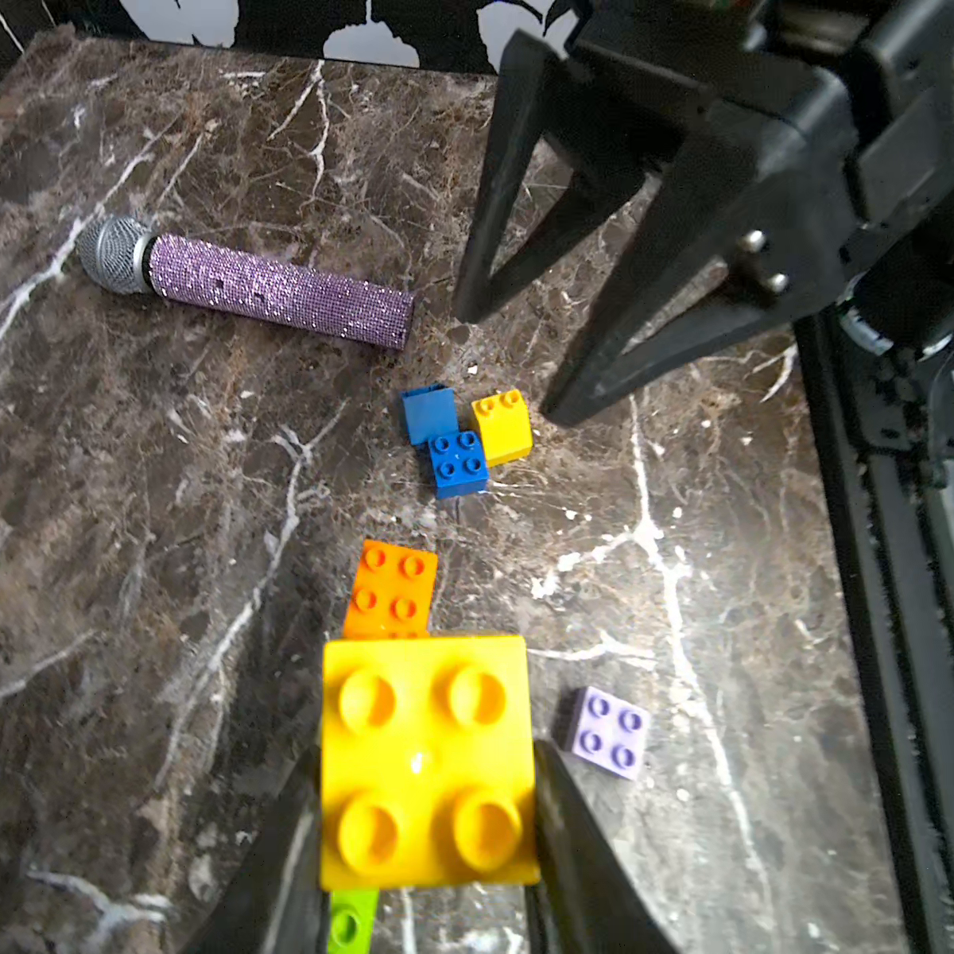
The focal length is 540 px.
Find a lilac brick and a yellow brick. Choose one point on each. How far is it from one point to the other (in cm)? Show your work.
Lilac brick: pixel (607, 737), depth ≈ 26.6 cm
Yellow brick: pixel (427, 773), depth ≈ 7.9 cm
Gap across the image ≈ 12.6 cm
Depth gap = 26.6 - 7.9 = 18.7 cm
Distance = √(gap across the image² + depth gap²) = √(12.6² + 18.7²) = 22.5 cm
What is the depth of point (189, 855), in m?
0.262
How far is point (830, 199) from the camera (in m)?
0.115
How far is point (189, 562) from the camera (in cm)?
32.1
